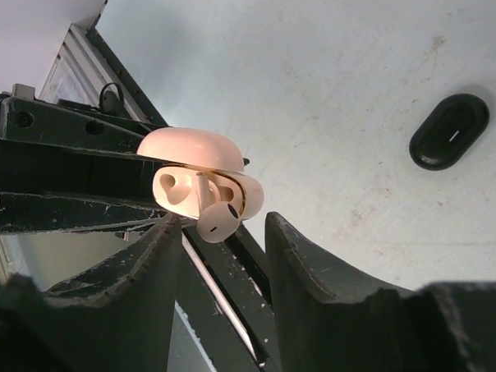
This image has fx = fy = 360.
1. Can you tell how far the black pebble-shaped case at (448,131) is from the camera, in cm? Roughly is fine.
28 cm
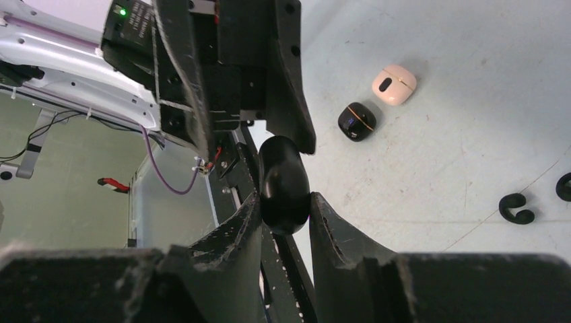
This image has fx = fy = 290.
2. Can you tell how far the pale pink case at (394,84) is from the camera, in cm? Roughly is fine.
35 cm
